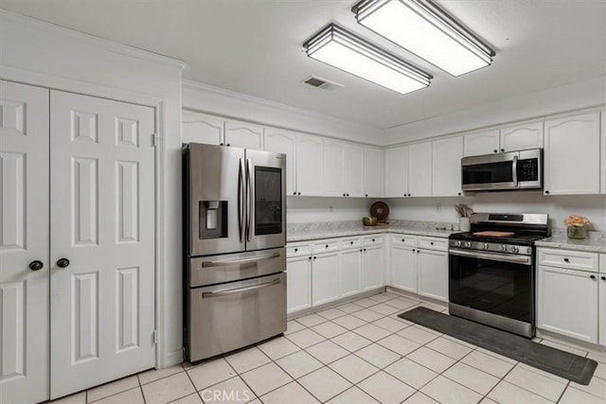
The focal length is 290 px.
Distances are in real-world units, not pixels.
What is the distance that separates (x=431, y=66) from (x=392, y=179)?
2.38 m

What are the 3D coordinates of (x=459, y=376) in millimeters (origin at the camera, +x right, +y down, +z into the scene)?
(1203, 1337, 2254)

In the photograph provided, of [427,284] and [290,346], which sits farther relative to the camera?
[427,284]

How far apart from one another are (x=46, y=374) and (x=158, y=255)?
99cm

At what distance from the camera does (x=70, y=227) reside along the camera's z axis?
2.05 m

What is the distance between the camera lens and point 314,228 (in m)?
4.32

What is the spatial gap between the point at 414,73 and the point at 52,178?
9.56 feet

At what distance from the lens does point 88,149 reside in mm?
2109

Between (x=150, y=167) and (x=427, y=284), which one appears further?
(x=427, y=284)

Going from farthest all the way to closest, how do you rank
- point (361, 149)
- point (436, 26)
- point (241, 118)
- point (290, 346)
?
1. point (361, 149)
2. point (241, 118)
3. point (290, 346)
4. point (436, 26)

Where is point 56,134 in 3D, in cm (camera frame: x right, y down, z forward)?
(-168, -46, 200)

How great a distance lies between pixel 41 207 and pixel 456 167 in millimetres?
4353

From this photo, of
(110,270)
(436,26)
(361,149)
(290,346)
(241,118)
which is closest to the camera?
(436,26)

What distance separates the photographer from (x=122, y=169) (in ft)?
7.34

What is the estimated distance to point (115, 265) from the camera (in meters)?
2.21

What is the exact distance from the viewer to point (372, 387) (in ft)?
6.96

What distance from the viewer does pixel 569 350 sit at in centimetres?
263

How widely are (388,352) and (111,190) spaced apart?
2655 mm

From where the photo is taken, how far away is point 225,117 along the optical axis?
3213 mm

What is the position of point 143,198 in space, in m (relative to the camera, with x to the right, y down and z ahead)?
(-1.27, -0.03, 2.33)

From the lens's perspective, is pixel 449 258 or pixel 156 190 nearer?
pixel 156 190

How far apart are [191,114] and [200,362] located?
2317mm

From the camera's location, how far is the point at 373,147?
477 centimetres
